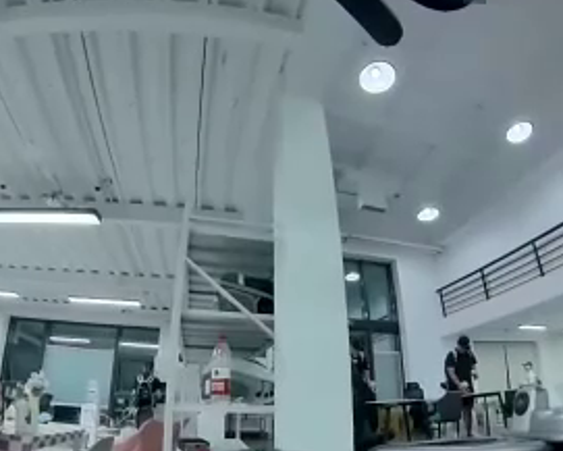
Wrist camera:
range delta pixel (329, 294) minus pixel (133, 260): -2.83 meters.
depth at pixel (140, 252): 3.92 meters.
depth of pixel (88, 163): 2.48 meters.
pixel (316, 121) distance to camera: 1.77 meters.
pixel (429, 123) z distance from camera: 5.30 meters.
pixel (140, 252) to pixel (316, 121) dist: 3.11 meters.
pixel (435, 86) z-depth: 4.67 meters.
